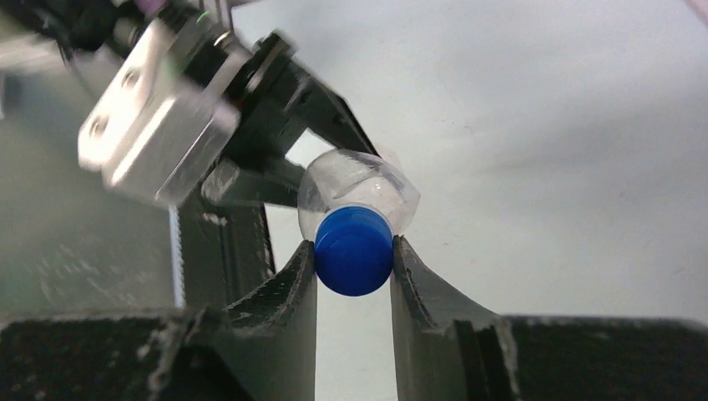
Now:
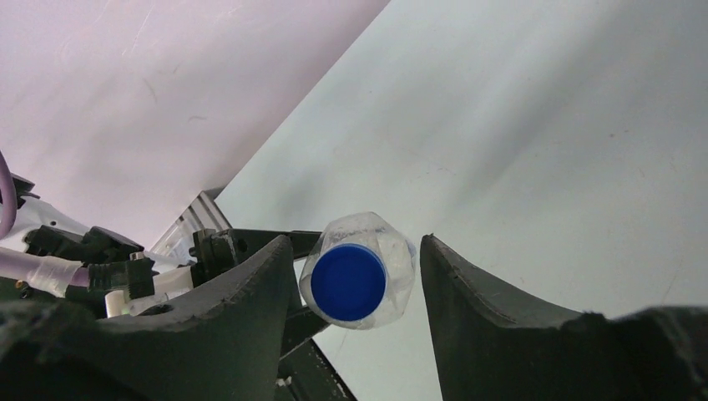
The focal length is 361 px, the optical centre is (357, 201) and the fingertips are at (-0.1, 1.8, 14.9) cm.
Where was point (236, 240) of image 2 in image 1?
[305, 90]
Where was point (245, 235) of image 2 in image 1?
[316, 90]
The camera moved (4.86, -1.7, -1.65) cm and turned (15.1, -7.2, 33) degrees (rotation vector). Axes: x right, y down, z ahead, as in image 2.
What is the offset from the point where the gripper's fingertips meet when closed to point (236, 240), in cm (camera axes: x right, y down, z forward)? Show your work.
Match in image 1: (305, 90)
Lens distortion: small
With the camera's turn undone = (305, 90) rotated by (-15.1, 7.2, -33) degrees = (326, 216)
Parallax in x = 326 - 236 = 90 px
Pixels from centre = 326 - 357 = -31 px
Depth = (focal length · move right - pixels from centre · move ahead) / parallax = (361 · 4.86 - (-31) · (-1.65)) / 90 = (1754.46 - 51.15) / 90 = 1703.31 / 90 = 18.9 cm
Right of the camera = (x - centre x) · depth / focal length = (236 - 357) · 18.9 / 361 = -6.3 cm
Down from the camera = (y - centre y) · depth / focal length = (240 - 201) · 18.9 / 361 = 2.0 cm
From the fingertips = (right, down, depth) - fingertips = (-6.3, 2.0, 18.9) - (-0.1, 1.8, 14.9) = (-6.2, 0.2, 4.0) cm
Between the fingers? no
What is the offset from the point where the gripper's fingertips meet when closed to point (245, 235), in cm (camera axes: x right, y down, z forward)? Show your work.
Match in image 1: (316, 90)
Lens distortion: small
With the camera's turn undone = (316, 90) rotated by (-15.1, 7.2, -33) degrees = (335, 210)
Parallax in x = 335 - 245 = 90 px
Pixels from centre = 335 - 357 = -22 px
Depth = (focal length · move right - pixels from centre · move ahead) / parallax = (361 · 4.86 - (-22) · (-1.65)) / 90 = (1754.46 - 36.3) / 90 = 1718.16 / 90 = 19.1 cm
Right of the camera = (x - centre x) · depth / focal length = (245 - 357) · 19.1 / 361 = -5.9 cm
Down from the camera = (y - centre y) · depth / focal length = (235 - 201) · 19.1 / 361 = 1.8 cm
From the fingertips = (right, down, depth) - fingertips = (-5.9, 1.8, 19.1) - (-0.1, 1.8, 14.9) = (-5.8, 0.0, 4.2) cm
Between the fingers? no
